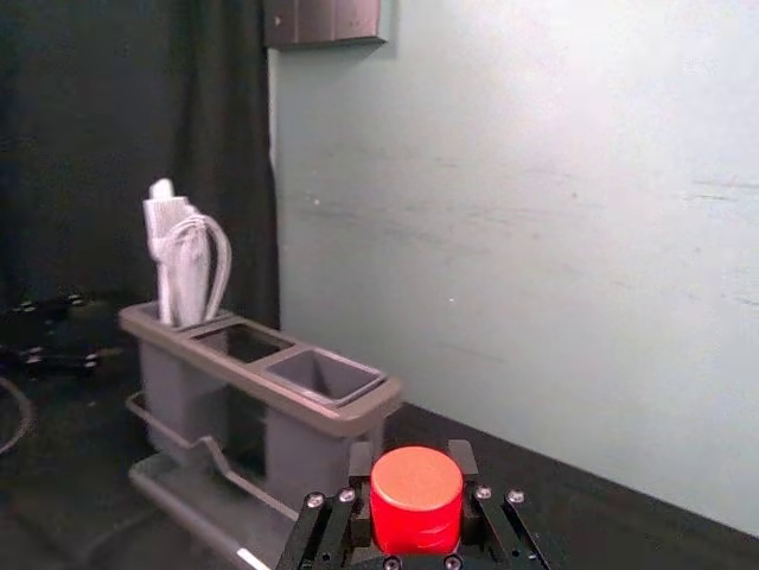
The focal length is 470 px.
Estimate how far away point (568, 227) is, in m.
0.701
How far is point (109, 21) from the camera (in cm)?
74.1
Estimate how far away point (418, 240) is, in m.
0.846
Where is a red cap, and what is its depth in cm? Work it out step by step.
Location: (415, 505)
Edges: (370, 501), (464, 501)
Apparent size = 464 - 370 = 94 px
Physical size: about 2.4 cm
Distance from the camera = focal length * physical size / apparent size = 470 * 2.4 / 94 = 12.0 cm
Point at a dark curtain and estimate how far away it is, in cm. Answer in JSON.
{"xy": [120, 107], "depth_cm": 78.6}
